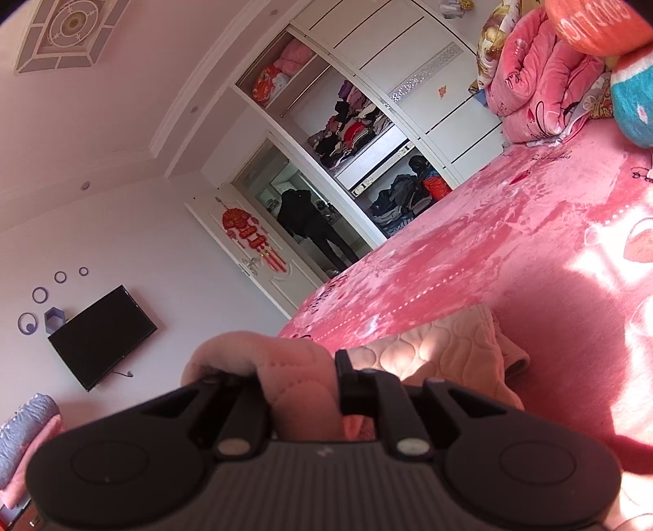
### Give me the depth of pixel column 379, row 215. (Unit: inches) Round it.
96 inches

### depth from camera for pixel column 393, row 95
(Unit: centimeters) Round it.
189 centimeters

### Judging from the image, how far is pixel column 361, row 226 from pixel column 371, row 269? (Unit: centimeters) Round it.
139 centimeters

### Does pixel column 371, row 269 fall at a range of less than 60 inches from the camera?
yes

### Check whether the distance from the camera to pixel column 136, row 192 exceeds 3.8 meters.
no

